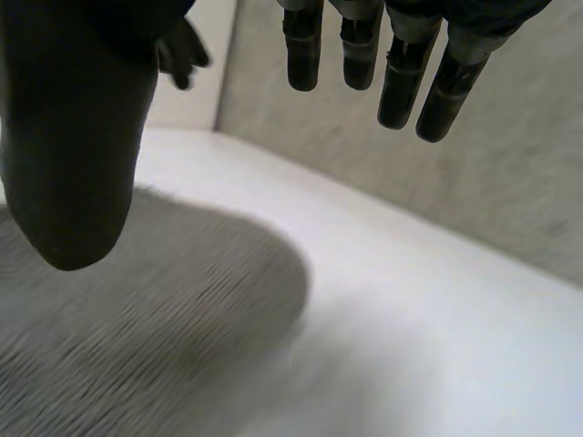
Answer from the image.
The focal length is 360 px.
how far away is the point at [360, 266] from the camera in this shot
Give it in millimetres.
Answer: 438 mm
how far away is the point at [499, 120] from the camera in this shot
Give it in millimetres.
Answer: 568 mm
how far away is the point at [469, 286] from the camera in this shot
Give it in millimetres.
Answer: 454 mm
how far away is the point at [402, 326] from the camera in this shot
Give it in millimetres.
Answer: 345 mm
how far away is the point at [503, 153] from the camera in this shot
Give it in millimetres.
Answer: 570 mm
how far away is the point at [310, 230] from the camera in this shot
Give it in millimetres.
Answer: 499 mm
